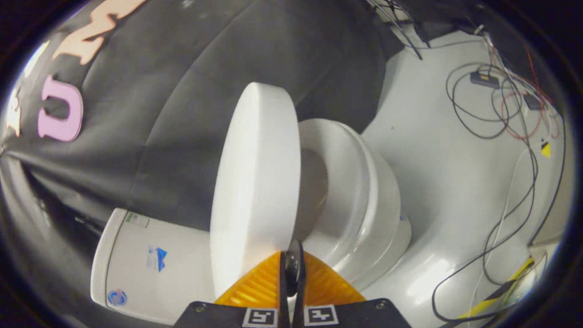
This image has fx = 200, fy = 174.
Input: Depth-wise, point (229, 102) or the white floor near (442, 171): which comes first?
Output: The white floor near (442, 171).
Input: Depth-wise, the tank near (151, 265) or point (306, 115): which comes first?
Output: The tank near (151, 265).
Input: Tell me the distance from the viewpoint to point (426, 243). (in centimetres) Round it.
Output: ~29 centimetres.
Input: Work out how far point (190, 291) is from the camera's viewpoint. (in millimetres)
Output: ~333 millimetres.
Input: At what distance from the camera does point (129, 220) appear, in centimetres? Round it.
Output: ~40 centimetres.
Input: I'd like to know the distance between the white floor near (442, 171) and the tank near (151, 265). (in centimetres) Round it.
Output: ~72 centimetres.
